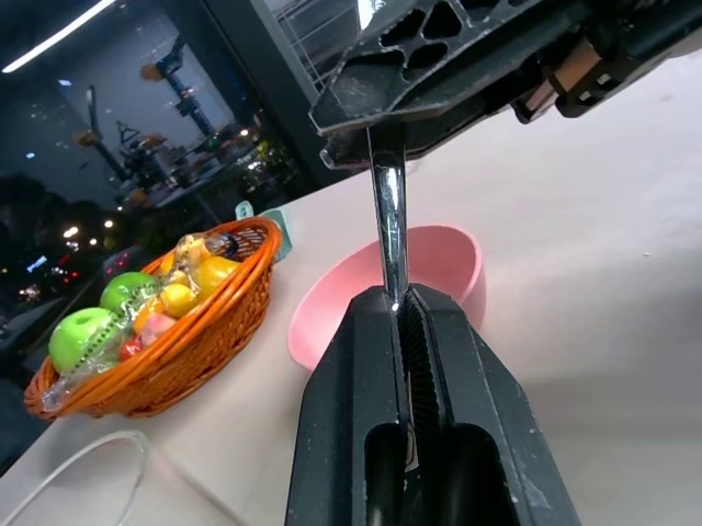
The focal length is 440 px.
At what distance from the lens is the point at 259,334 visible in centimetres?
40.5

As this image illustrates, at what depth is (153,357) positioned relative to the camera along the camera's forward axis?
32.0cm

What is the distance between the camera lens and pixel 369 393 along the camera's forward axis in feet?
0.204

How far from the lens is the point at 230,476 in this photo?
0.888 feet

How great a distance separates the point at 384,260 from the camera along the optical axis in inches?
4.00

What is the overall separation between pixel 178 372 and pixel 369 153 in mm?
313

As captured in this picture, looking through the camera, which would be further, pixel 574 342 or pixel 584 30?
pixel 574 342

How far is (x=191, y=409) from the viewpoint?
36.3 centimetres

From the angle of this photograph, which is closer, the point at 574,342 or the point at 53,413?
the point at 574,342

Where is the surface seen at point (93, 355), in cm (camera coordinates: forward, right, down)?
(33.1, -20.3, 6.8)

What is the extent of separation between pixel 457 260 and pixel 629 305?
92 mm

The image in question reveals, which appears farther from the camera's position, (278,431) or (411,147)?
(278,431)

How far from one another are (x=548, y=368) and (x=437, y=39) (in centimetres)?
17.7

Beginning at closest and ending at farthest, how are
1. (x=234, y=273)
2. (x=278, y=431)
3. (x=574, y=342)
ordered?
(x=574, y=342), (x=278, y=431), (x=234, y=273)

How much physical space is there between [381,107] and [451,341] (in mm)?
48

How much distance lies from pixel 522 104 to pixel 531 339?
0.479ft

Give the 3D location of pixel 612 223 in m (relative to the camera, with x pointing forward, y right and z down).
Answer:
(0.270, 0.163, -0.029)

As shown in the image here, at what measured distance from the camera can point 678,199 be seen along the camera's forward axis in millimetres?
256

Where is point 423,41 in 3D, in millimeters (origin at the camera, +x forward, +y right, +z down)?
(85, 14, -45)

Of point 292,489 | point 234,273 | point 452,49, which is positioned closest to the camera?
point 292,489

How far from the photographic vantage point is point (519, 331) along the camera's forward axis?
24.0 cm

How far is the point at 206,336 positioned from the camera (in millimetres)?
351

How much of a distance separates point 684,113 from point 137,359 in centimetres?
45.4
